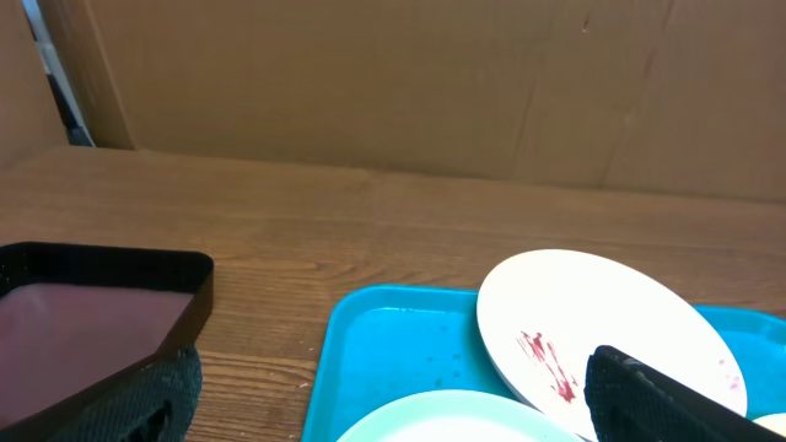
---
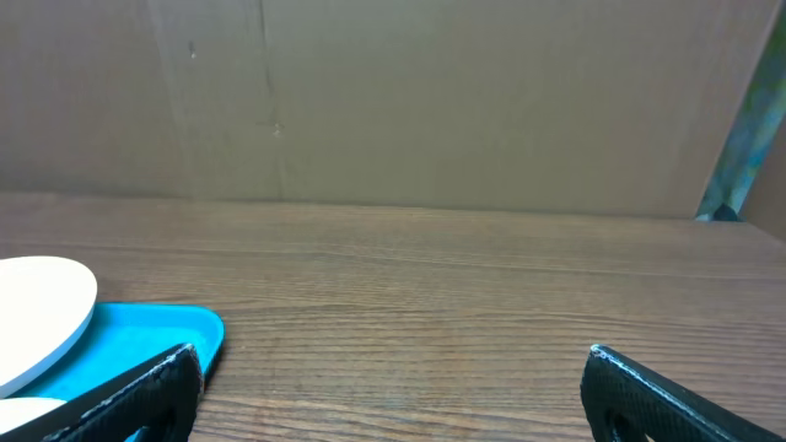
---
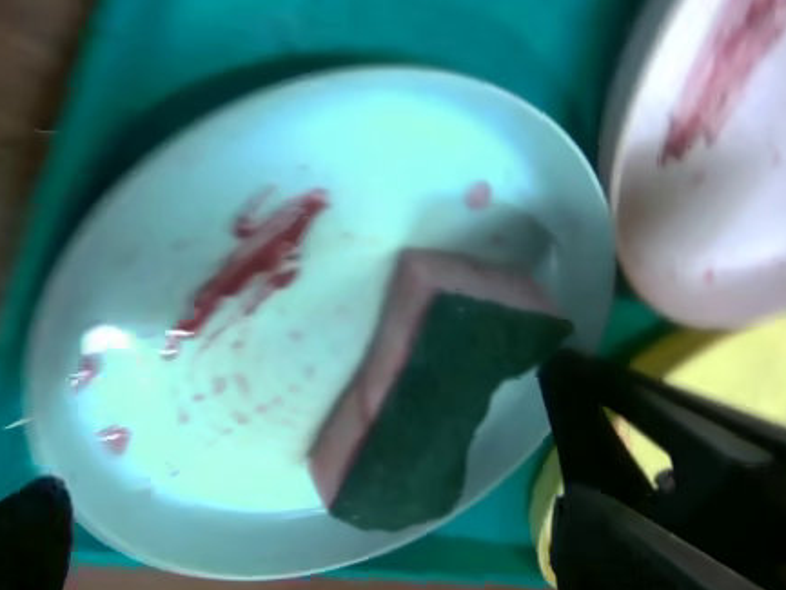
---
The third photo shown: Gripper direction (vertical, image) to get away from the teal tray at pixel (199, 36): down.
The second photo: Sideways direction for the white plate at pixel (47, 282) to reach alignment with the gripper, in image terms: right.
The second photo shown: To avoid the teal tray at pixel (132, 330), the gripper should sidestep right.
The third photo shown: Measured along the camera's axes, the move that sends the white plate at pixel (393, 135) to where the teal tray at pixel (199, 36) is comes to 5.0 centimeters left, 1.7 centimeters up and 2.4 centimeters back.
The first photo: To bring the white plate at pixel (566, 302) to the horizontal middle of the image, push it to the left.
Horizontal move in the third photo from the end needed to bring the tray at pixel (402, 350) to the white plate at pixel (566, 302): right.
